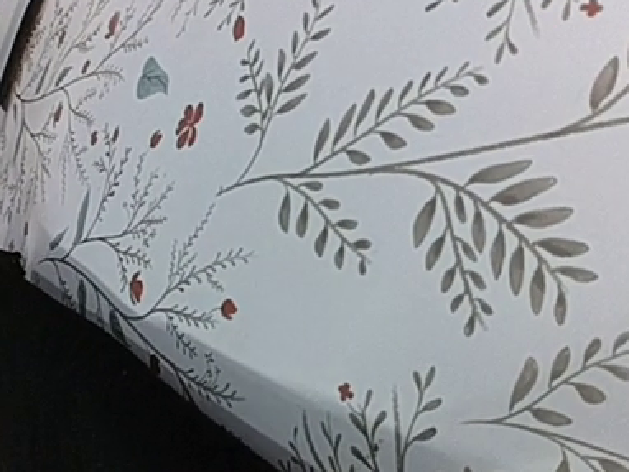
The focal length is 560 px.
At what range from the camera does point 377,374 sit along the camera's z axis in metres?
0.112

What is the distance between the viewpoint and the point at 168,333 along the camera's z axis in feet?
0.568

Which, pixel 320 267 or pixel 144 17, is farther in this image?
pixel 144 17

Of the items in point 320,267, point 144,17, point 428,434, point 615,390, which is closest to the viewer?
point 615,390

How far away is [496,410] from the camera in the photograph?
0.092 m

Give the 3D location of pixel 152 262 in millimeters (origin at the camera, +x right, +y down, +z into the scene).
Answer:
(-56, 9, 187)

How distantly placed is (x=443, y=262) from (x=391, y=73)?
0.046m

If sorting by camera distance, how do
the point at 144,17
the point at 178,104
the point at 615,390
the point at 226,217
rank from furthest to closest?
the point at 144,17 > the point at 178,104 > the point at 226,217 > the point at 615,390

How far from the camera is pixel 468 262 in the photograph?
0.333 feet

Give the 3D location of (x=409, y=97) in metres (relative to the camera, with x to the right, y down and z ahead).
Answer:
(0.020, -0.030, 0.118)

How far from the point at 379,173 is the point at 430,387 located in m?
0.047

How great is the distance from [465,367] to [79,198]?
0.214 metres

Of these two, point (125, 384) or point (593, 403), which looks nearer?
point (593, 403)

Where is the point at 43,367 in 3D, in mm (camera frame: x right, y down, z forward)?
(-121, 56, 226)

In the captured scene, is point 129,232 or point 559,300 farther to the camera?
point 129,232

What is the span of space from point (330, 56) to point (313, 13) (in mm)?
18

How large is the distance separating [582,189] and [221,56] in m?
0.128

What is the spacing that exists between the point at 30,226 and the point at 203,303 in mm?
211

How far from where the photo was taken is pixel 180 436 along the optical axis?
14.5cm

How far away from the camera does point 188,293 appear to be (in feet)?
0.551

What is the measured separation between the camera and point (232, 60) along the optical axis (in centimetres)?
17.2

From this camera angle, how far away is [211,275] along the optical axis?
160 millimetres

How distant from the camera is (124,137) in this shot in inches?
8.85
